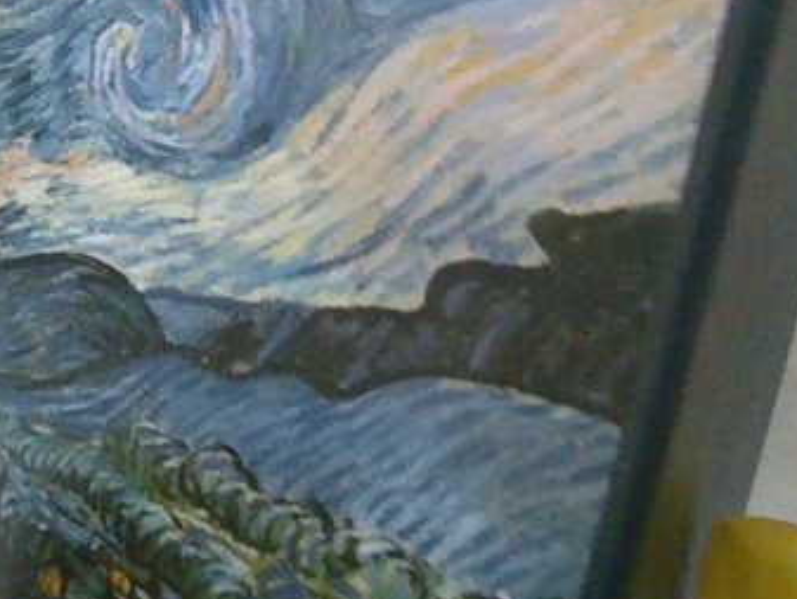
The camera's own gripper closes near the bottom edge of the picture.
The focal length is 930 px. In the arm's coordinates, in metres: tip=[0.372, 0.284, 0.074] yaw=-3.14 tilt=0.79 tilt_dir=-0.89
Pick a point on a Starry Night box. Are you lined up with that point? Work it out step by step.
Starry Night box: at (235, 164)
Where the gripper would land if lowered vertically: (337, 571)
Offset right in the image ≈ 0.001 m
Offset up in the image ≈ 0.039 m
Image right, in the arm's axes = (cos(yaw), sin(yaw)) = (cos(-3.14), sin(-3.14)) = (-1.000, -0.002)
Image up, in the arm's axes = (-sin(yaw), cos(yaw)) = (0.002, -1.000)
Move = offset right · image right + offset up · image up = 0.001 · (-1.000, -0.002) + 0.039 · (0.002, -1.000) = (-0.001, -0.039) m
Goal = tip + move = (0.372, 0.284) + (-0.001, -0.039) = (0.371, 0.245) m
Length of the move = √((-0.001)² + (-0.039)²) = 0.039 m
Lined up (within 0.02 m)? 0.039 ≥ 0.02, so no
